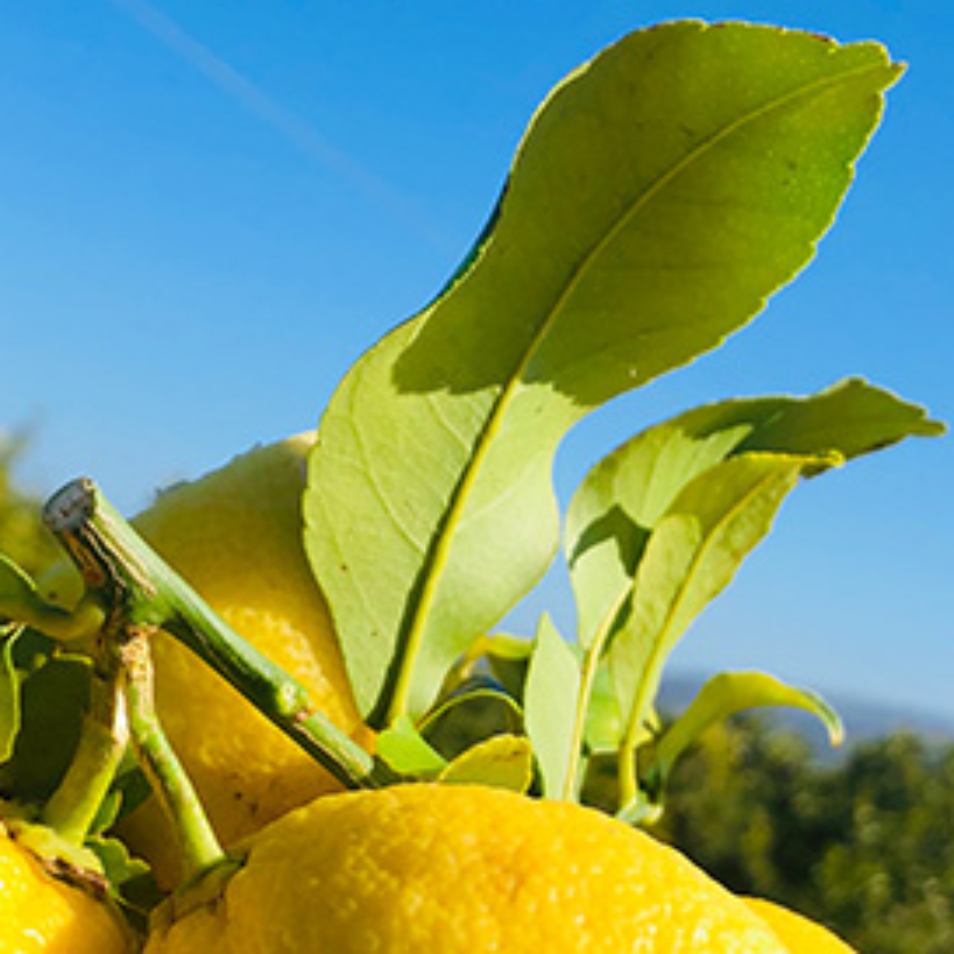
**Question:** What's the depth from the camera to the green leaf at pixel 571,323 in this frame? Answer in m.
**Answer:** The camera is 0.291 meters from the green leaf at pixel 571,323.

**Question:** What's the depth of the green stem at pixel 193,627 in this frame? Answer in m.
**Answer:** The camera is 0.268 meters from the green stem at pixel 193,627.

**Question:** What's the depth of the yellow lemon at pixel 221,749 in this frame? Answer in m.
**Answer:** The camera is 0.283 meters from the yellow lemon at pixel 221,749.

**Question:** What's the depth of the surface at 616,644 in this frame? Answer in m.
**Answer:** The camera is 0.325 meters from the surface at 616,644.

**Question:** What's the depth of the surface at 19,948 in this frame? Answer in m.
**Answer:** The camera is 0.246 meters from the surface at 19,948.

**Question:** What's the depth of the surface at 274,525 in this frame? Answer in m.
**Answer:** The camera is 0.300 meters from the surface at 274,525.

